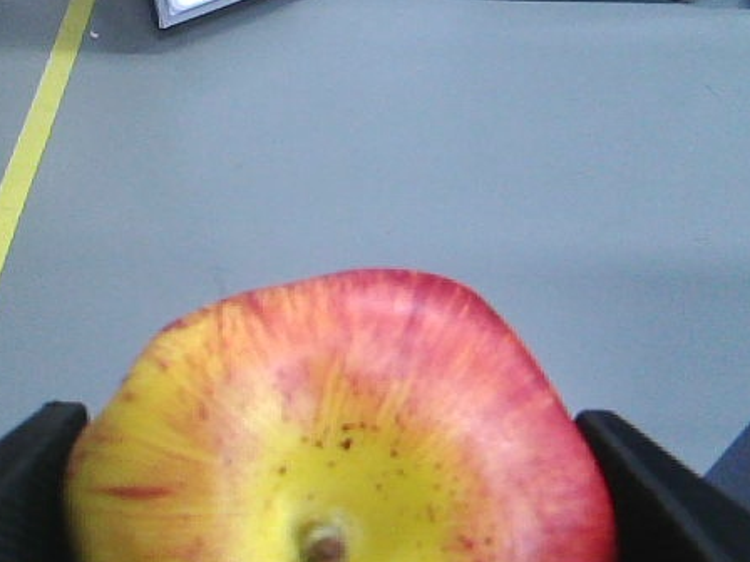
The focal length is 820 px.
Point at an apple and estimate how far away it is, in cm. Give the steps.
Position in the image: (333, 485)
Endpoints: (67, 478), (601, 478)
Span in pixels = 601 - 67 = 534 px
Real span: about 6.7 cm
Depth = focal length * real span / span in pixels = 820 * 6.7 / 534 = 10.3 cm
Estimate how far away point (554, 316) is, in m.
1.329
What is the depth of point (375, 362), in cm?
10.6
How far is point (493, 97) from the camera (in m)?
1.659
